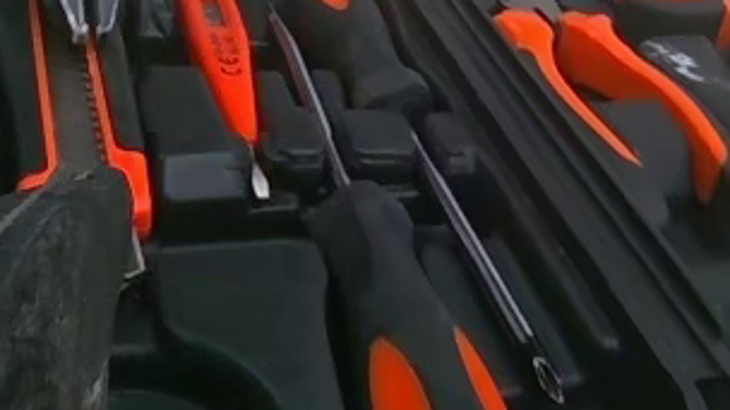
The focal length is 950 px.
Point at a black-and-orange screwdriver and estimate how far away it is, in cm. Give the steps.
Pixel: (70, 104)
Endpoints: (7, 116), (129, 92)
Apparent size = √((129 − 7)² + (116 − 92)²) = 124 px
Physical size ≈ 3.0 cm
Distance from the camera = focal length × physical size / apparent size = 950 × 3.0 / 124 = 23.0 cm
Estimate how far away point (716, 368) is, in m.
0.209
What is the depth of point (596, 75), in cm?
32.4
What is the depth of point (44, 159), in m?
0.221
